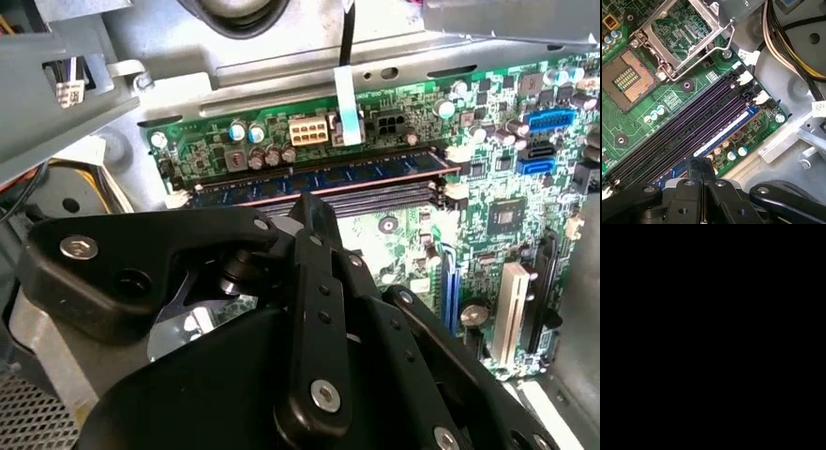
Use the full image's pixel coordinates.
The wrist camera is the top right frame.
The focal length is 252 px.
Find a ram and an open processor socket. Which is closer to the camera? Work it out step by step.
Ram: pixel (732, 129), depth ~ 18.4 cm
Open processor socket: pixel (631, 79), depth ~ 21.5 cm
Comparison: 18.4 < 21.5
Closer: ram
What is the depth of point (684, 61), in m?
0.202
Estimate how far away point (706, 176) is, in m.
0.130
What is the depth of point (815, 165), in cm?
23.3
